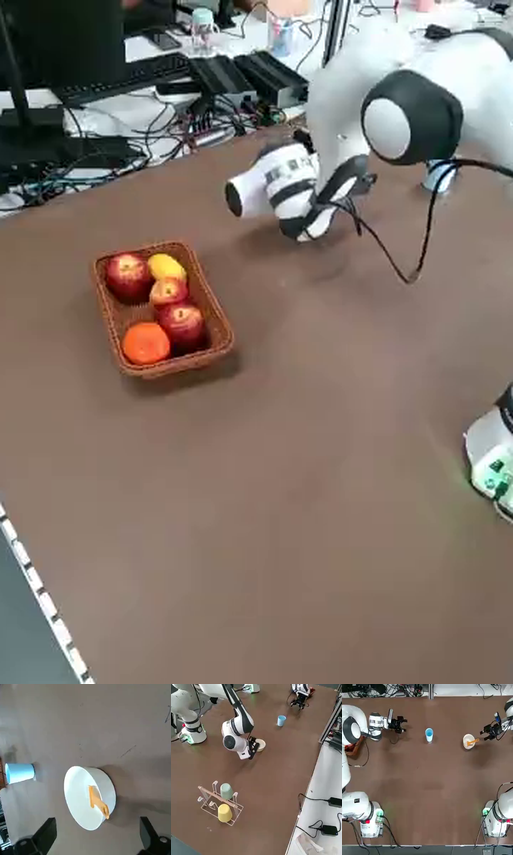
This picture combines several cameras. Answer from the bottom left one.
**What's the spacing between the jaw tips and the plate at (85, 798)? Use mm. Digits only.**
157

